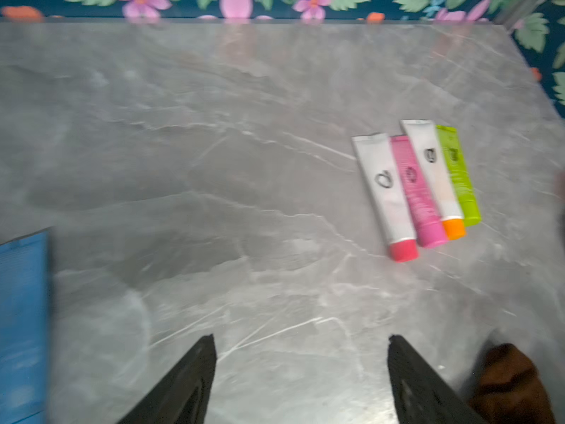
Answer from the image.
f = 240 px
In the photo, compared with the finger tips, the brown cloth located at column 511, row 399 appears lower.
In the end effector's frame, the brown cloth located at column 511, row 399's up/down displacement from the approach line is 17.8 cm down.
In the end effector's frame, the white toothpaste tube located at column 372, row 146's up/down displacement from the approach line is 1.9 cm up.
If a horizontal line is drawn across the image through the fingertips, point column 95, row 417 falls below it.
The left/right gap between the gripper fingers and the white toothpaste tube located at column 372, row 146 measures 8.6 cm right.
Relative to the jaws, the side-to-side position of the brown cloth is 20.6 cm right.
